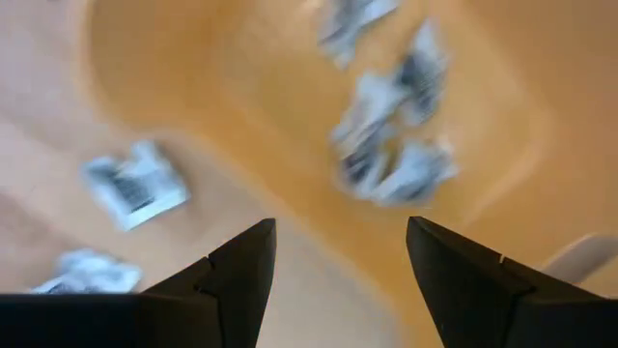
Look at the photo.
Can you estimate how wide the small white packet located at (136, 185) actually is? Answer: 3.7 cm
So how far away from us is the yellow bin located at (209, 68) in this picture? Answer: 16.7 cm
